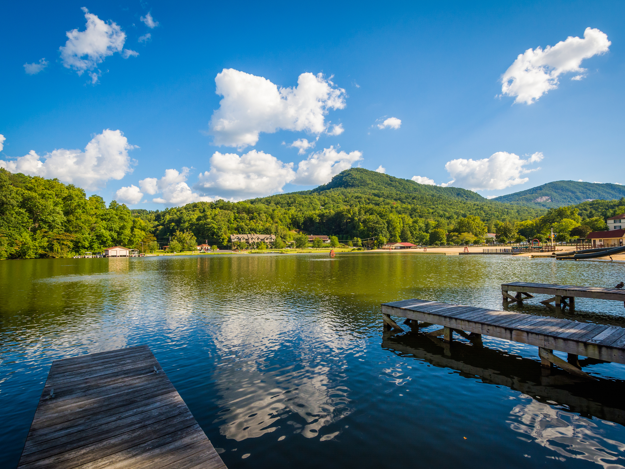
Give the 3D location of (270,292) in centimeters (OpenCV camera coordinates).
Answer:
(-297, 419, 2231)

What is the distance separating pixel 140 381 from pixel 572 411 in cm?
855

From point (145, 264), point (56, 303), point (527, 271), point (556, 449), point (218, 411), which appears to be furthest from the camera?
point (145, 264)

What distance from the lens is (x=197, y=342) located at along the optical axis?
1103cm

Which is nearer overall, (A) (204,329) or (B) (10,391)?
(B) (10,391)

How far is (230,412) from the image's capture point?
20.7 feet

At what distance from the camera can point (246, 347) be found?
10466 millimetres

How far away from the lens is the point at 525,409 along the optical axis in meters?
6.15

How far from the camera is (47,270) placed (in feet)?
126

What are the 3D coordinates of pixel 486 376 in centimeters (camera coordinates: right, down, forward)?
(443, 362, 777)

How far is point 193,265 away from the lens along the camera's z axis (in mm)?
50639

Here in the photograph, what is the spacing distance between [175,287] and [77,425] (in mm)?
21715

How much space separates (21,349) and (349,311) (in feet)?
41.1

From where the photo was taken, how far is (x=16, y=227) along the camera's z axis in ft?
202

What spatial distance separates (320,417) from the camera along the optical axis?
6.02 m

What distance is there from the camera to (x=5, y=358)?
9660mm

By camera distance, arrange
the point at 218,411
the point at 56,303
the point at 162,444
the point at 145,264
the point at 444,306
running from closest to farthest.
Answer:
the point at 162,444
the point at 218,411
the point at 444,306
the point at 56,303
the point at 145,264

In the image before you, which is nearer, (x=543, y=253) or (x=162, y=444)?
(x=162, y=444)

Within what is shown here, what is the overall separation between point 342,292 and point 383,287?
11.1ft

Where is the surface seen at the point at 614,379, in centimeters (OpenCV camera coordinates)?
(736, 353, 737)

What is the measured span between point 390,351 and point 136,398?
7.12 metres

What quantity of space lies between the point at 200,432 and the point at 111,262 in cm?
6669

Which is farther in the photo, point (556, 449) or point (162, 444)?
point (556, 449)
